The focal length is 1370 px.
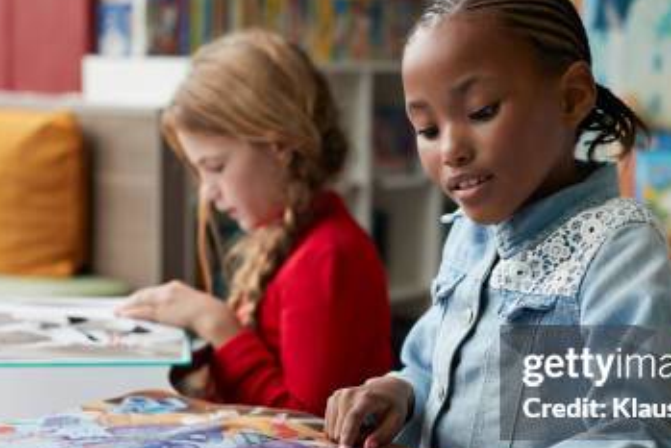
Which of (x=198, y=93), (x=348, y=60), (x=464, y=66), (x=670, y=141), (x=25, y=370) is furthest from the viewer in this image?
(x=348, y=60)

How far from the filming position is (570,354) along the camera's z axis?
1.04 m

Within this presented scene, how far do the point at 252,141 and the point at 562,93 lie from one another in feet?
2.46

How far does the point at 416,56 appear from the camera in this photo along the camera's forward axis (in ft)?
3.50

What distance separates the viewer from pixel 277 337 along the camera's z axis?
5.76 ft

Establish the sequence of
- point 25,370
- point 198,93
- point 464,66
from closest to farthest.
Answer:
point 464,66
point 25,370
point 198,93

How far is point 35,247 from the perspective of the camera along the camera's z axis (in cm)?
327

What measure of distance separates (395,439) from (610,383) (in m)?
0.25

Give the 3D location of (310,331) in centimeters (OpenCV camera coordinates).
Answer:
(-3, 13, 166)

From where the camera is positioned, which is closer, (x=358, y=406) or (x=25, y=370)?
(x=358, y=406)

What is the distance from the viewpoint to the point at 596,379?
0.98 meters

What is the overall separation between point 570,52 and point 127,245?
2212 millimetres

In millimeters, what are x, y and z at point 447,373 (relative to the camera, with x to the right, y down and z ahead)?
(96, 129, 1170)

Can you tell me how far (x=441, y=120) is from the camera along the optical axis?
106 cm

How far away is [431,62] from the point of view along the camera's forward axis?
1.06 metres

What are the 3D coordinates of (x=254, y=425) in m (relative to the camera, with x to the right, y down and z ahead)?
(-0.06, 0.16, 1.09)

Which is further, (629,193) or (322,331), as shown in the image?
(629,193)

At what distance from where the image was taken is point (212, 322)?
5.54ft

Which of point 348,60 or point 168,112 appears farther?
point 348,60

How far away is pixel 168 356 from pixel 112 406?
0.33 metres

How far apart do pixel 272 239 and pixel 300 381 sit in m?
0.23

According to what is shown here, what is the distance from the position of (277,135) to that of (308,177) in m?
0.07

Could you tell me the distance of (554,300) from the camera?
1.08m
